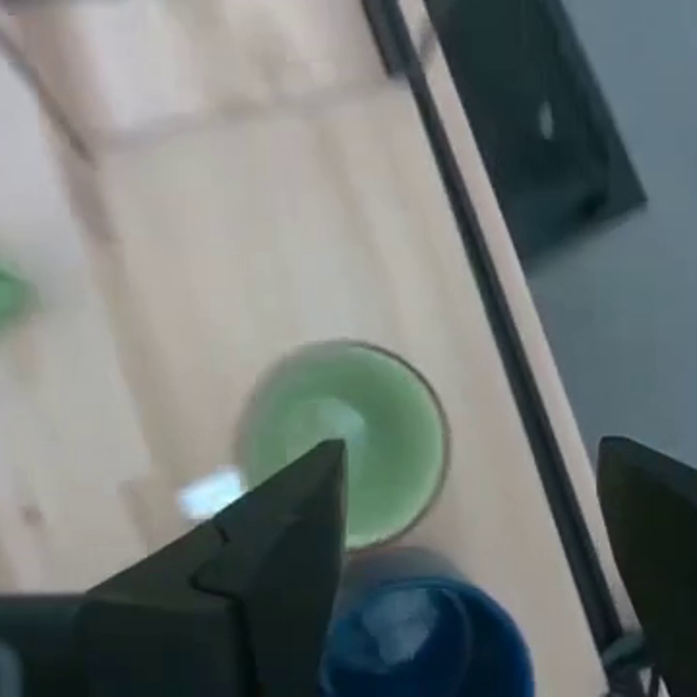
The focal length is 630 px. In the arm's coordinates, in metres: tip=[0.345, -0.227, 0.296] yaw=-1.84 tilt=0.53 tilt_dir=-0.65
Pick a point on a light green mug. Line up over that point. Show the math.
Light green mug: pixel (343, 390)
Spot straight below the gripper: (329, 439)
Offset right in the picture ≈ -0.005 m, after correcting for the viewing angle (in raw pixels, the point is right of the landing spot)
Offset up in the picture ≈ 0.023 m
Picture right, in the arm's axes = (cos(yaw), sin(yaw)) = (cos(-1.84), sin(-1.84)) = (-0.266, -0.964)
Picture up, in the arm's axes = (-sin(yaw), cos(yaw)) = (0.964, -0.266)
Move = offset right · picture right + offset up · picture up = -0.005 · (-0.266, -0.964) + 0.023 · (0.964, -0.266) = (0.024, -0.001) m
Target = tip + move = (0.345, -0.227) + (0.024, -0.001) = (0.369, -0.228) m
Distance to move = √(0.024² + (-0.001)²) = 0.024 m
Lined up before the move (within 0.02 m)? 0.024 ≥ 0.02, so no
